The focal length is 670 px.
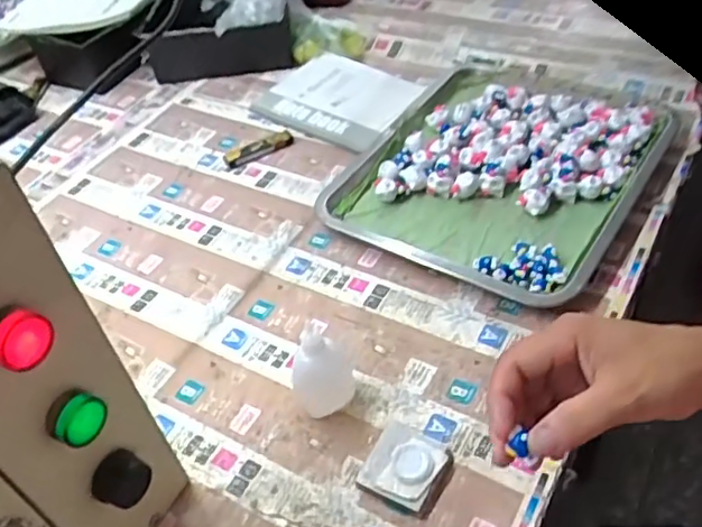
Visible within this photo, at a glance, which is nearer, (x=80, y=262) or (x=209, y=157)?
(x=80, y=262)

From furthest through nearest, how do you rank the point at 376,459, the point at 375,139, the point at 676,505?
the point at 676,505
the point at 375,139
the point at 376,459

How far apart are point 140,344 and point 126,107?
13.83 inches

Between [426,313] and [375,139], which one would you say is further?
[375,139]

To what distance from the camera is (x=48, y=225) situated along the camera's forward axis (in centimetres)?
70.0

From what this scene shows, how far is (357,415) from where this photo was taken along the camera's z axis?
505 mm

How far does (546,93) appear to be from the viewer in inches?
27.82

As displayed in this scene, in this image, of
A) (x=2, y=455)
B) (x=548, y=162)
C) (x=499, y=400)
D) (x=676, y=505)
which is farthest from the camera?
(x=676, y=505)

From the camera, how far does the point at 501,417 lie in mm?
370

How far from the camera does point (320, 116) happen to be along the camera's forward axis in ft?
2.416

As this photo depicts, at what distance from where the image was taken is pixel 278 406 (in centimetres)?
52.3

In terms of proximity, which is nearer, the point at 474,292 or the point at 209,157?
the point at 474,292

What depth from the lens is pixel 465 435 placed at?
1.561 ft

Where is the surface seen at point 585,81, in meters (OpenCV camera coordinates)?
(0.253, -0.196, 0.727)

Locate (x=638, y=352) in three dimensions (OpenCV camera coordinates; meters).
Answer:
(0.154, 0.048, 0.362)

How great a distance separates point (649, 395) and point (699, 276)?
1.051 meters

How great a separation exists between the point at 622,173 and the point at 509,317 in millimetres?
191

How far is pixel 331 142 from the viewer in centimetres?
71.8

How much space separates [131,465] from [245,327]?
0.190 m

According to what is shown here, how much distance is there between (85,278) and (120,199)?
10.9 centimetres

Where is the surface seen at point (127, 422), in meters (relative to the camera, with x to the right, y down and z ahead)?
(-0.135, 0.096, 0.409)

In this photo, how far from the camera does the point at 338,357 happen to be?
48.9cm

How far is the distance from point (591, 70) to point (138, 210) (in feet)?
1.670
